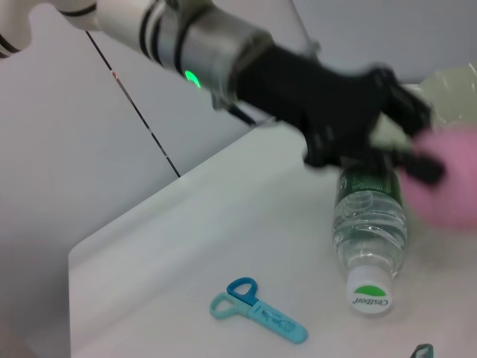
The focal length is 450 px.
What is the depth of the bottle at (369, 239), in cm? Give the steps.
True size ≈ 5.5 cm
Edge pixels: (334, 239), (406, 239)
Apparent size = 406 − 334 = 72 px
Depth = focal length × true size / apparent size = 450 × 5.5 / 72 = 34.4 cm
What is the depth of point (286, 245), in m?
0.479
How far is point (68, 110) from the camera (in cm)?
76.6
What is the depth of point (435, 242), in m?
0.377
